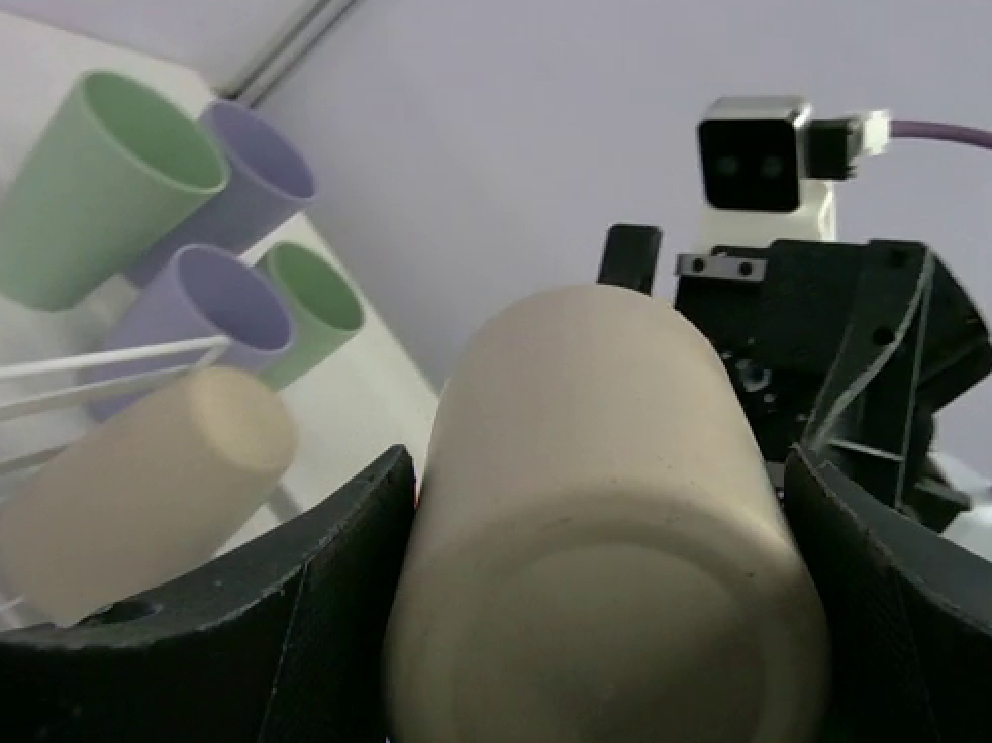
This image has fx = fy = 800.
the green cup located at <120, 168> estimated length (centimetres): 14.4
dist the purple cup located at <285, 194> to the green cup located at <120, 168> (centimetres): 11.8
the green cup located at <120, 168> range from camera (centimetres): 40.8
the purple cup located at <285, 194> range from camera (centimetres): 51.7
